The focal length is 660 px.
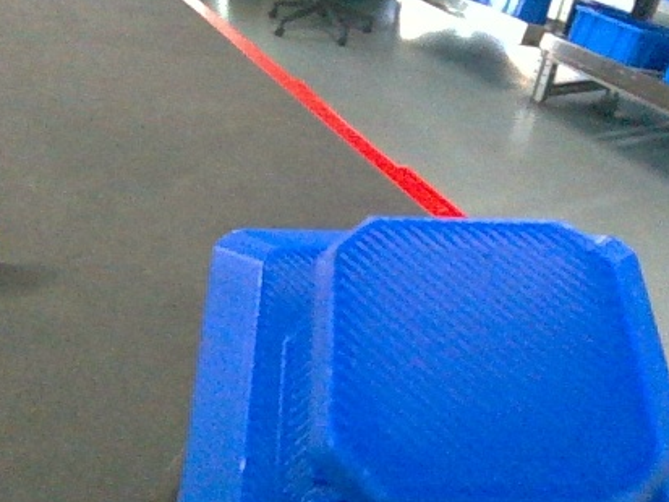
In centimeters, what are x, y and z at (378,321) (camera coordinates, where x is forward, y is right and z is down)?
(6.4, 0.4, 0.7)

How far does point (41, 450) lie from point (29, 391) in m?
0.050

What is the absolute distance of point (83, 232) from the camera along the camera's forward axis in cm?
55.9

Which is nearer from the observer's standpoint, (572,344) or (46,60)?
(572,344)

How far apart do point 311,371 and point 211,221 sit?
1.815 feet

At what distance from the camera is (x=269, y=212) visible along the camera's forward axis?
2.059 ft

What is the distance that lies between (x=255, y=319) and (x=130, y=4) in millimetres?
1179

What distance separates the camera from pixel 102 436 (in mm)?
385

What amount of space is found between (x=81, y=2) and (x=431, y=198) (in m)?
0.747

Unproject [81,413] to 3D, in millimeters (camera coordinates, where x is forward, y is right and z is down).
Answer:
(397, -154, 100)

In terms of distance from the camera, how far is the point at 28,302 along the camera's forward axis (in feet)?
1.558

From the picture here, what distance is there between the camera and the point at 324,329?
6.2cm

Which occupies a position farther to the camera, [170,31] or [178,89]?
[170,31]

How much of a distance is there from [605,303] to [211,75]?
903 mm

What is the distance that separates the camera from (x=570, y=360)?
61mm

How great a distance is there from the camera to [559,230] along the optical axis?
70 millimetres

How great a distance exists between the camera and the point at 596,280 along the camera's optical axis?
0.066m

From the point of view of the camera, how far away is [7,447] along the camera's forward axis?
37.0 centimetres

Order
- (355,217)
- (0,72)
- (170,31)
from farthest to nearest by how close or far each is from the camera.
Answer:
(170,31) → (0,72) → (355,217)

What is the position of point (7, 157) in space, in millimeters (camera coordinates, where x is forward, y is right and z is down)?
(657, -324, -92)

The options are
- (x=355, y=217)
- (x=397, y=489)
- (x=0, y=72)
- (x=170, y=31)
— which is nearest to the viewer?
(x=397, y=489)

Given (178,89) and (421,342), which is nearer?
(421,342)

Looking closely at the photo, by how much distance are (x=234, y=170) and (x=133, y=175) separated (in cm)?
10.1
